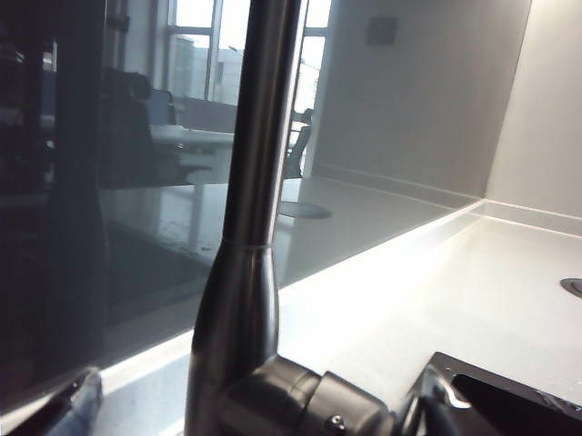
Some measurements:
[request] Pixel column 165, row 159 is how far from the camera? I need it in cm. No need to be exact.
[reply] 24 cm.
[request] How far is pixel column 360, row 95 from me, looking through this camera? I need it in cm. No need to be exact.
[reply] 45 cm.
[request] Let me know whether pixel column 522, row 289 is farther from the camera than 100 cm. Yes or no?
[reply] No.
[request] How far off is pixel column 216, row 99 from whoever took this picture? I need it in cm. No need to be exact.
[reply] 26 cm.
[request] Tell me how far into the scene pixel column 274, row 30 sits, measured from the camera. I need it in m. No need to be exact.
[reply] 0.16 m.
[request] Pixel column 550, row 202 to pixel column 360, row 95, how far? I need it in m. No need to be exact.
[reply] 0.97 m.
